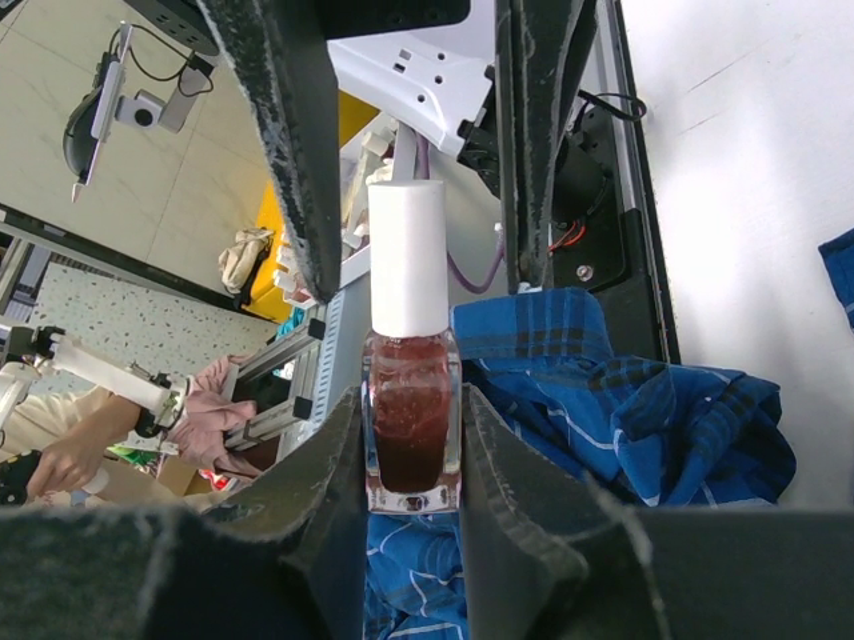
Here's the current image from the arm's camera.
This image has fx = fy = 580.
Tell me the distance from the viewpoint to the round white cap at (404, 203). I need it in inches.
Roughly 4.3 inches.
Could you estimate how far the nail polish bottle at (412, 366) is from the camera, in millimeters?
Roughly 113 millimeters.
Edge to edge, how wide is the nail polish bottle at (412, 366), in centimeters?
Roughly 1.9 centimeters.
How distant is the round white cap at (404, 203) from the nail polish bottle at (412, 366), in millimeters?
Roughly 31 millimeters.
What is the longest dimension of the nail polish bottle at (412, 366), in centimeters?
Roughly 6.7 centimeters.
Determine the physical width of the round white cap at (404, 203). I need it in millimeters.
Roughly 14 millimeters.
